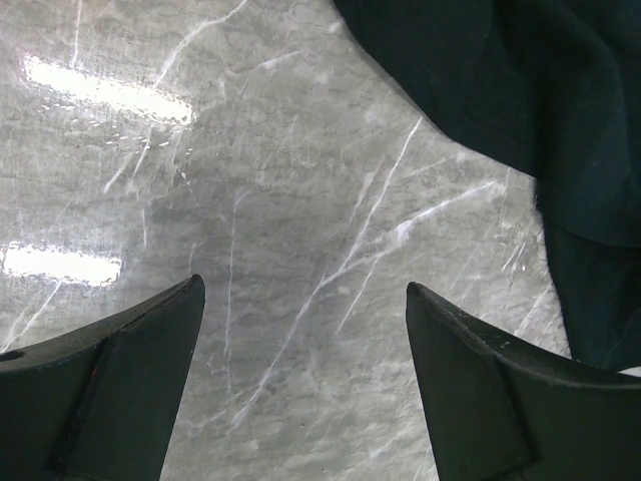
In this photo, of the surface at column 243, row 420 and the surface at column 19, row 338, the one closer to the camera is the surface at column 19, row 338.
The surface at column 212, row 286 and the surface at column 88, row 79 are 0.121 m apart.
In the depth comparison of the surface at column 88, row 79 and the surface at column 307, row 366, the closer one is the surface at column 88, row 79.
Measured from the camera, the surface at column 611, row 305 is 0.353 m away.
Straight-line distance, the surface at column 540, row 162 to the surface at column 19, row 338: 0.350 m.
The distance between the lens and the surface at column 540, row 162 is 0.293 m.
The estimated distance from the surface at column 307, row 366 to the surface at column 611, row 305 is 0.290 m.
